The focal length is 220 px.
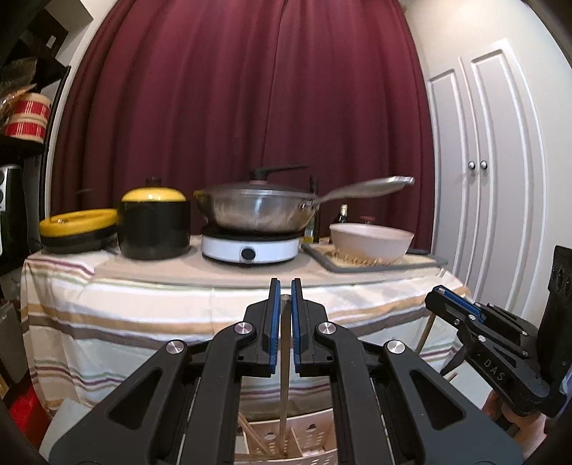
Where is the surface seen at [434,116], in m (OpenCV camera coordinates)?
(0.784, -0.607, 0.854)

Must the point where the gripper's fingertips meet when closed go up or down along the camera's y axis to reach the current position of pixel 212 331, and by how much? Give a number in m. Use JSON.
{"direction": "down", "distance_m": 0.131}

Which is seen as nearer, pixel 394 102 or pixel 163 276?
pixel 163 276

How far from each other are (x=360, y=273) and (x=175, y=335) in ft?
1.311

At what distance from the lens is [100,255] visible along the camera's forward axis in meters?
0.417

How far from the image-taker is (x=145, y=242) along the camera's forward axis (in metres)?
0.443

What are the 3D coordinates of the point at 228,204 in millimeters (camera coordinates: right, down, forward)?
(-115, -54, 429)

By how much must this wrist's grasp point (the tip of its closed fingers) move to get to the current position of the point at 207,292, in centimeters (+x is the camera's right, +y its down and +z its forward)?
(-14.6, 7.9, 25.0)

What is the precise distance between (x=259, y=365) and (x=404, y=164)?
3.233 ft

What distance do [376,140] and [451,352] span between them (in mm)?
905

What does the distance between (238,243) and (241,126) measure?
1.920 feet

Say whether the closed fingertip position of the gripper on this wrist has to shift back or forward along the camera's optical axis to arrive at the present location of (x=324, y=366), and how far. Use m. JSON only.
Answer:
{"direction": "back", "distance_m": 0.066}

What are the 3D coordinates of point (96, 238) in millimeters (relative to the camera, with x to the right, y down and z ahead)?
(-500, 19, 421)

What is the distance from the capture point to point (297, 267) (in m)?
0.507

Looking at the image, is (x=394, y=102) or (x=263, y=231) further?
(x=394, y=102)

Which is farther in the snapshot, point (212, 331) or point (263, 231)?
point (263, 231)

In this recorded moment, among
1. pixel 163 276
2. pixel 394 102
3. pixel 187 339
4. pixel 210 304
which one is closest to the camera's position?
pixel 187 339

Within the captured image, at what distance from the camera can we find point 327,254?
0.578 metres

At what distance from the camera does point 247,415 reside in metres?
0.360

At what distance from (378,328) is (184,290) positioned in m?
0.385

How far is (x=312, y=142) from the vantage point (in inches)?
33.20

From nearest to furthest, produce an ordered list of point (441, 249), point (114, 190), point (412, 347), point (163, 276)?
point (163, 276)
point (412, 347)
point (114, 190)
point (441, 249)

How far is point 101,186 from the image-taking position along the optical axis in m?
0.664

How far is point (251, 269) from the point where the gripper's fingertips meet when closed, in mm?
355

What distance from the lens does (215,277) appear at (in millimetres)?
413

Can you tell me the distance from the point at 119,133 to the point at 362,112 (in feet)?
3.469

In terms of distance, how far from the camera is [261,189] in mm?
417
